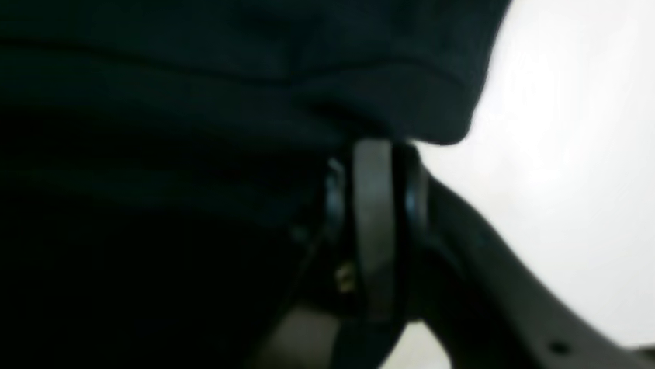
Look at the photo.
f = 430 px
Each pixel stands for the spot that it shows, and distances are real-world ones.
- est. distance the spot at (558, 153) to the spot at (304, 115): 11.5 cm.
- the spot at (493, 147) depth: 17.3 cm.
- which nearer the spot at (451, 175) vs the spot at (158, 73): The spot at (158, 73).
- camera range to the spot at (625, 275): 18.9 cm.
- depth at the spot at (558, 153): 17.7 cm.
